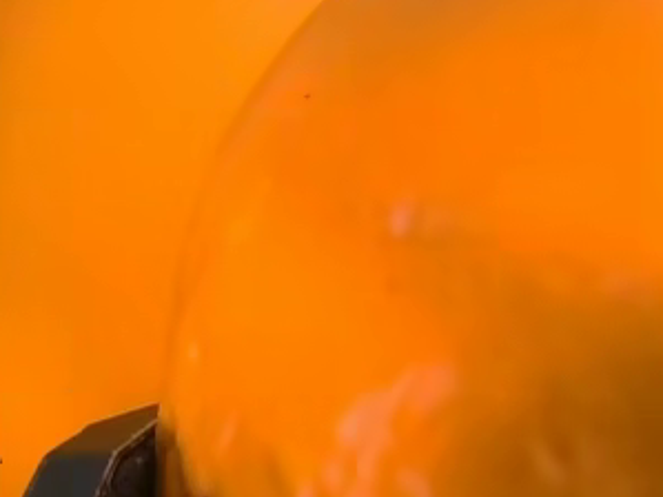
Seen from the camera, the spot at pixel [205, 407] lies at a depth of 7.2 cm.
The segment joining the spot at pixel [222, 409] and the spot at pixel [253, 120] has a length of 2.6 cm.
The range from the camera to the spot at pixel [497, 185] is 6.9 cm.
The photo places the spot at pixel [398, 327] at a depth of 6.7 cm.
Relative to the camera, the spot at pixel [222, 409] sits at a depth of 7.1 cm.
